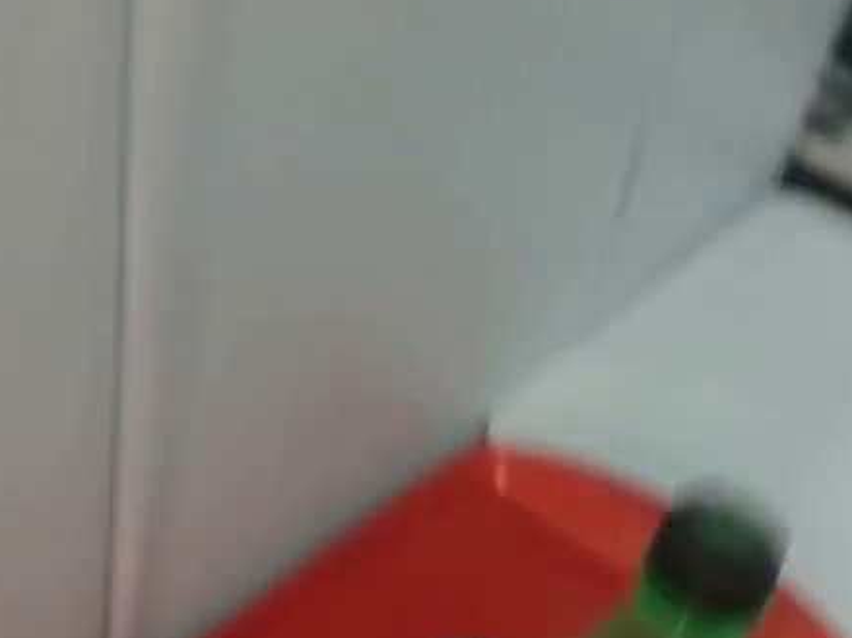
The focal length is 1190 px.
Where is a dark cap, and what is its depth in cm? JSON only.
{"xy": [715, 555], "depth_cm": 27.5}
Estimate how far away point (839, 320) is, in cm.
94.3
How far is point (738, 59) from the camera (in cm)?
79.3
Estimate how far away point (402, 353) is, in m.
0.57
